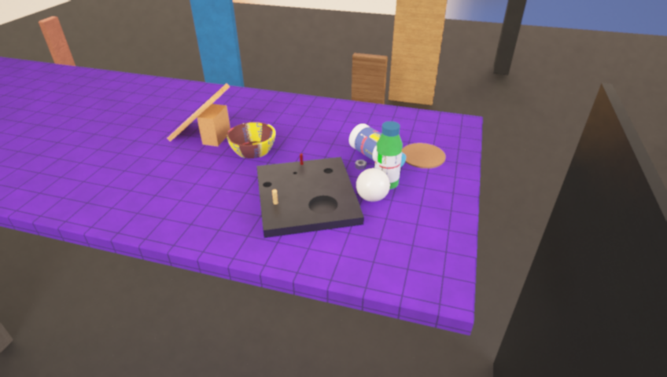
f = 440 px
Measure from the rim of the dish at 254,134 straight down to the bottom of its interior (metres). 0.04 meters.
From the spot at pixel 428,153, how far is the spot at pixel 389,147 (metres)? 0.17 meters.
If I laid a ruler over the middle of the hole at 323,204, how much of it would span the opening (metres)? 0.05 meters.
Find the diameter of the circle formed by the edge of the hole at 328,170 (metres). 0.02 meters.
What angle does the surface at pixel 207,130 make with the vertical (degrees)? 0 degrees.
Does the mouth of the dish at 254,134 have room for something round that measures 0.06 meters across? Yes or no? Yes.
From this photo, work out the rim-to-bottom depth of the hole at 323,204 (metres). 0.01 meters.
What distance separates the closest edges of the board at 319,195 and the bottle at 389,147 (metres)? 0.05 meters.
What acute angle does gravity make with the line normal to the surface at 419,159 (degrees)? 0 degrees.
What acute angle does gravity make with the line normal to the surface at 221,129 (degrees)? 90 degrees.
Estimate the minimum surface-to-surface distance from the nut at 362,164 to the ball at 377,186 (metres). 0.06 meters.
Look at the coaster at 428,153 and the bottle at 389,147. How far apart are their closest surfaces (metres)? 0.05 meters.
